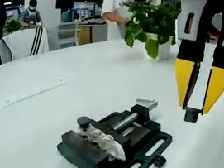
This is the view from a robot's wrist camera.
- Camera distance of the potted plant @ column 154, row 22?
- 74.4 cm
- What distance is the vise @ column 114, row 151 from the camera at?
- 21.2 cm
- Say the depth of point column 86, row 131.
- 23.9 cm
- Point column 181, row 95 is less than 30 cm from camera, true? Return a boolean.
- true
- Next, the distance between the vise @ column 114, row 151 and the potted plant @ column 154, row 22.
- 67.2 cm
